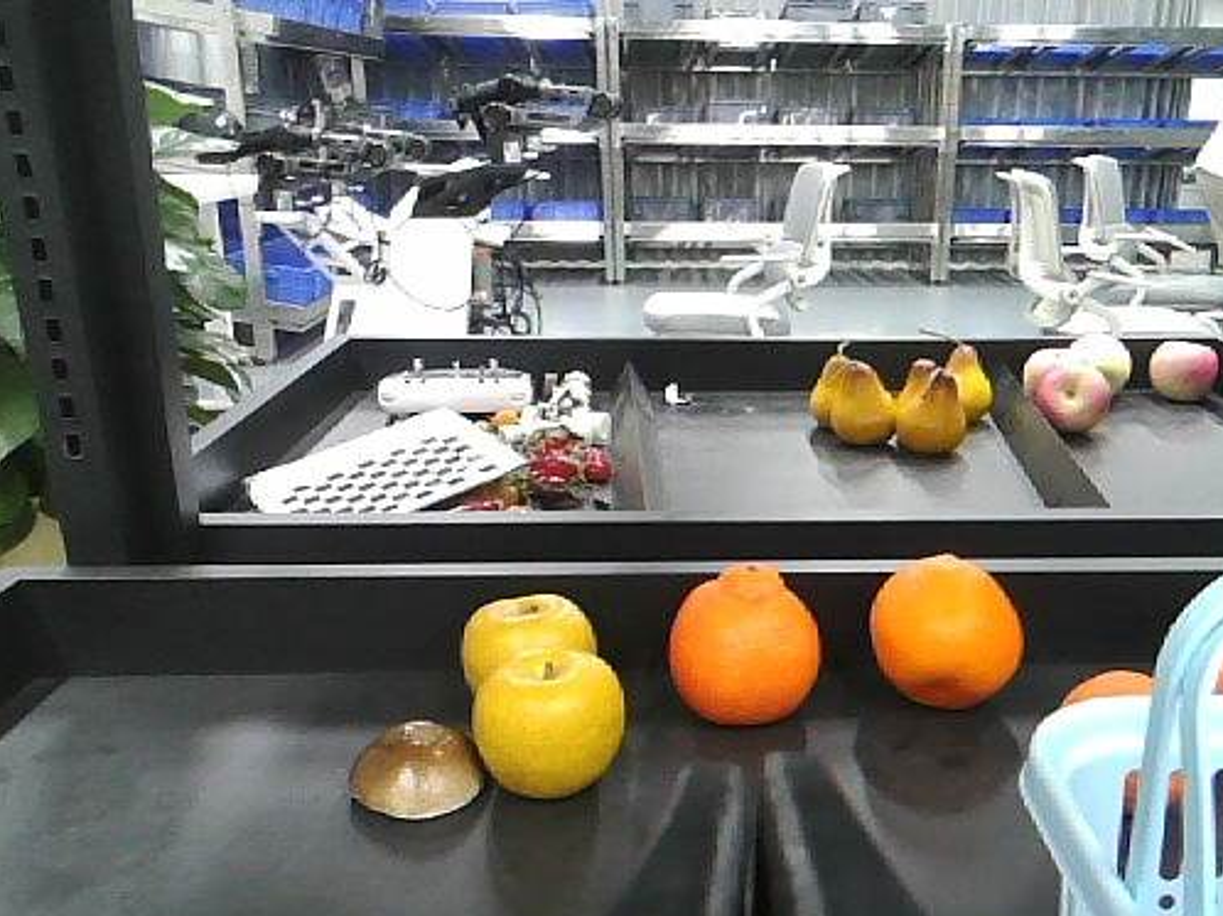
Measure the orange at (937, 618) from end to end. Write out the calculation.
Real size: about 9.1 cm
Endpoints: (911, 566), (978, 700)
Size in pixels = sqrt((978 - 911)^2 + (700 - 566)^2) = 150 px
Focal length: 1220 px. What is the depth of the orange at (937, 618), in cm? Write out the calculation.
Depth = focal length * real size / size in pixels = 1220 * 9.1 / 150 = 74.0 cm
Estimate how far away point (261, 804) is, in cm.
64.4
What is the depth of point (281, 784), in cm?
66.4
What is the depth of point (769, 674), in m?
0.71
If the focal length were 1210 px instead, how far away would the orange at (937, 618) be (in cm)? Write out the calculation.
Depth = focal length * real size / size in pixels = 1210 * 9.1 / 150 = 73.4 cm
